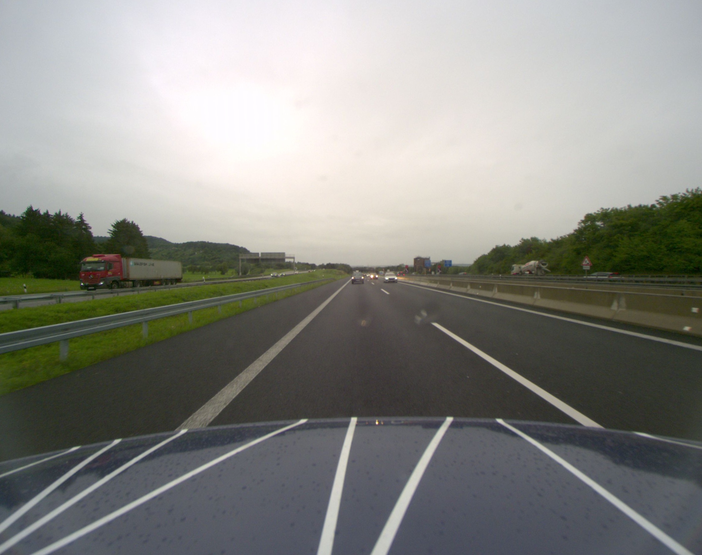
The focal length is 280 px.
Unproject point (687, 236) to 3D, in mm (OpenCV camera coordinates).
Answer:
(46016, -5623, 37901)

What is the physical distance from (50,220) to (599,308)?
96.8m

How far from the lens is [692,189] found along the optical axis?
4176cm

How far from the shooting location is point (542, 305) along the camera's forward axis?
10.7m

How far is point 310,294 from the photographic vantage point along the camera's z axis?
2265 cm

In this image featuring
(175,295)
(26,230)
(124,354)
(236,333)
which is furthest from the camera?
(26,230)

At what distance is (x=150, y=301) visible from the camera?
510 inches

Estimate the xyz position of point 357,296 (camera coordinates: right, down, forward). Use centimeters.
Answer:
(47, 131, 1911)

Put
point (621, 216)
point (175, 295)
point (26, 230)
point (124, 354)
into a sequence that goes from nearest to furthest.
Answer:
point (124, 354), point (175, 295), point (621, 216), point (26, 230)

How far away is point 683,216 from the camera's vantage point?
44010mm

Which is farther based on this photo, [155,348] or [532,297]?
[532,297]

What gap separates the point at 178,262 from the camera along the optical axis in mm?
43552

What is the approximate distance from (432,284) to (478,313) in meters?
17.1

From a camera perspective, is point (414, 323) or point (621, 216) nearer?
point (414, 323)

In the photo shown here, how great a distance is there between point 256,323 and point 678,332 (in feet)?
36.9

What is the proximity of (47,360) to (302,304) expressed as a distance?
33.7 ft

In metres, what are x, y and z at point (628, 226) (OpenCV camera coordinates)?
(46.72, -8.49, 46.88)

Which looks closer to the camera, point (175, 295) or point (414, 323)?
point (414, 323)

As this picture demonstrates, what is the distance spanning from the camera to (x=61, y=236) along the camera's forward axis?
6743cm

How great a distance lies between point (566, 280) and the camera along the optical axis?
3300 cm

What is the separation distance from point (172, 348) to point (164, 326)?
339cm

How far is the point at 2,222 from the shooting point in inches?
2528

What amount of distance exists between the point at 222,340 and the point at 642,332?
10540 millimetres
